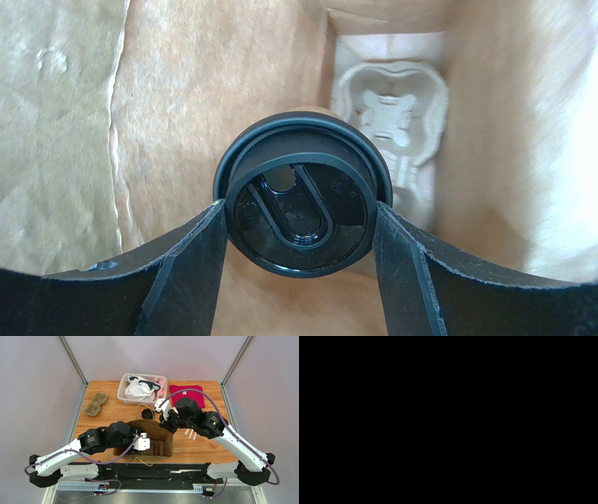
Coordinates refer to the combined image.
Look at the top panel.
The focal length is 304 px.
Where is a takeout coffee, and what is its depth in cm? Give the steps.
Position in the image: (302, 202)
Edges: (274, 115), (334, 272)
Size in the image = sqrt((334 - 274)^2 + (272 - 115)^2) = 168 px
Real size ≈ 7.9 cm
Depth = focal length * real size / size in the image = 304 * 7.9 / 168 = 14.3 cm
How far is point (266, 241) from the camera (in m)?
0.143
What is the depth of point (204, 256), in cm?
10.3
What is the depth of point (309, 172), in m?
0.131
